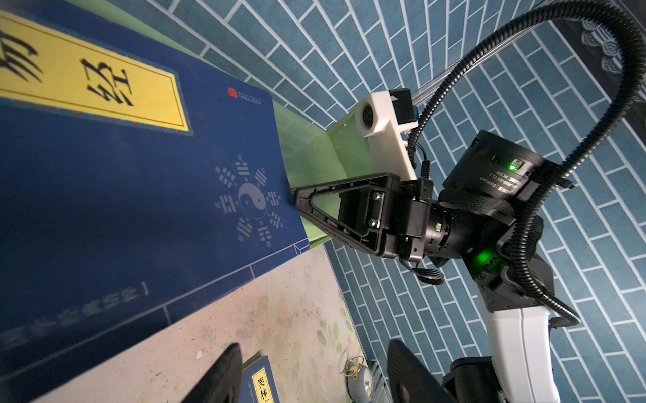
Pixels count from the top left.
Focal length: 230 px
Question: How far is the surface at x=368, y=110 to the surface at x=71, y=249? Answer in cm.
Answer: 20.4

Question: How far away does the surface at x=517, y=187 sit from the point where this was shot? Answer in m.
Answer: 0.178

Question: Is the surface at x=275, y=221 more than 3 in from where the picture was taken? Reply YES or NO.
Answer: YES

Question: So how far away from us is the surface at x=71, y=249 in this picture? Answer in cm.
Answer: 7.7

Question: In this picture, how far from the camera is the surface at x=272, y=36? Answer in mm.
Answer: 395

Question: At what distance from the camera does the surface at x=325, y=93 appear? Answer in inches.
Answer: 22.8

